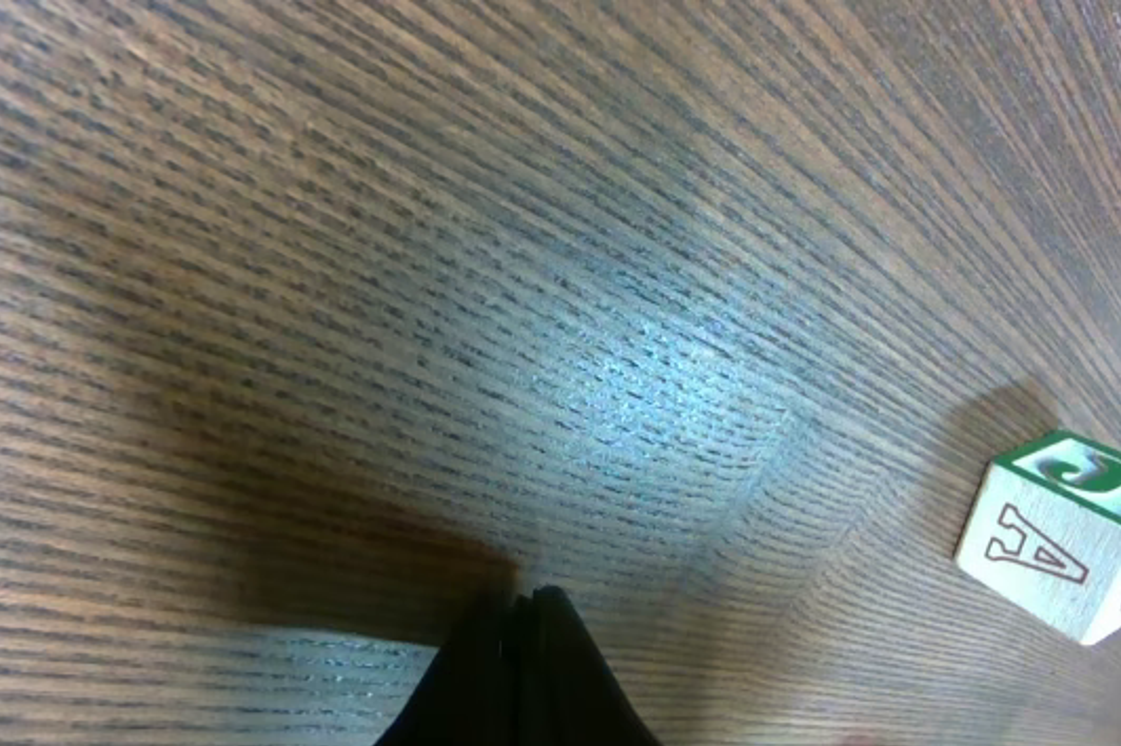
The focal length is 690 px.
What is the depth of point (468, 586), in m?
0.09
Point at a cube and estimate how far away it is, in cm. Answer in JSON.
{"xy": [1073, 544], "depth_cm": 14.0}
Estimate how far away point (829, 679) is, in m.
0.16
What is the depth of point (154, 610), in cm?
7.3
